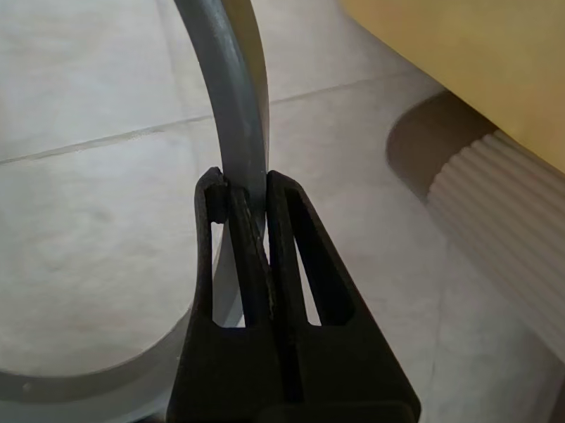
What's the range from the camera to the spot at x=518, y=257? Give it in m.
Approx. 0.375 metres
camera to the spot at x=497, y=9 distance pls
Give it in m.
Approx. 0.307 metres
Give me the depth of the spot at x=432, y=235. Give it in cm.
Approx. 63.4 centimetres
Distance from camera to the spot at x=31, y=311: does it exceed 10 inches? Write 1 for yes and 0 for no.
1
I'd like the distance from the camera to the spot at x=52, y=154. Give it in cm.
Approx. 43.2 centimetres
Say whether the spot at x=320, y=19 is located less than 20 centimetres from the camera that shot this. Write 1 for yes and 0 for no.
0
